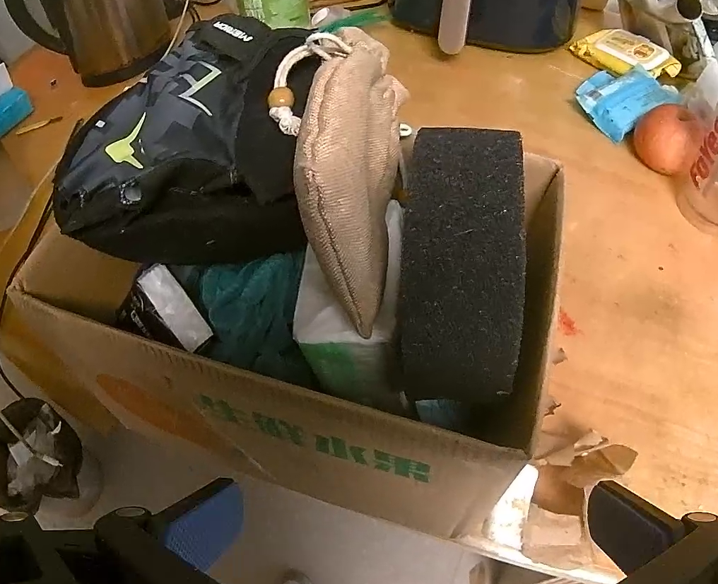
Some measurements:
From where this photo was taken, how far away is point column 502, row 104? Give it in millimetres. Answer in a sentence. The camera is 561 mm from point column 502, row 104.
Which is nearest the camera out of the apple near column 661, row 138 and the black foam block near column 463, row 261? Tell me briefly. The black foam block, by the look of it.
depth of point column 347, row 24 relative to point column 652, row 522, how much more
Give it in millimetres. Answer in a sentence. Point column 347, row 24 sits 538 mm further back.
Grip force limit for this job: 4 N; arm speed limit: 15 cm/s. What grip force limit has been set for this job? The grip force limit is 4 N.
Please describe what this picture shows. A cardboard box on a wooden table holds a dark patterned bag, a tan drawstring pouch, a thick dark grey rough-textured piece and some green fabric, with a fruit and colourful packets to the right.
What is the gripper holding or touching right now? Nothing; its jaws look empty
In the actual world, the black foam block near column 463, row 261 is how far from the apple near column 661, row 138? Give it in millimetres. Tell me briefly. About 415 mm apart.
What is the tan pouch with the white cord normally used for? Holding small items
